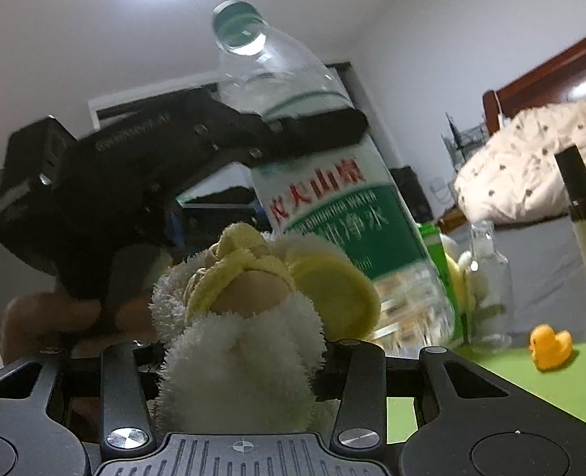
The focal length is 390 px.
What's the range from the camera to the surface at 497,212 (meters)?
About 1.13 m.

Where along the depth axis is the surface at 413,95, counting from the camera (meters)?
About 2.72 m.

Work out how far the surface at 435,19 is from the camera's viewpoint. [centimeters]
About 226 cm.

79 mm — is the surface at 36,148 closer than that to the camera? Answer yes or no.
No.

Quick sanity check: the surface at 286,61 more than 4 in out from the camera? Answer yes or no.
Yes.

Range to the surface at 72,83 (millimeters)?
About 2002 mm.

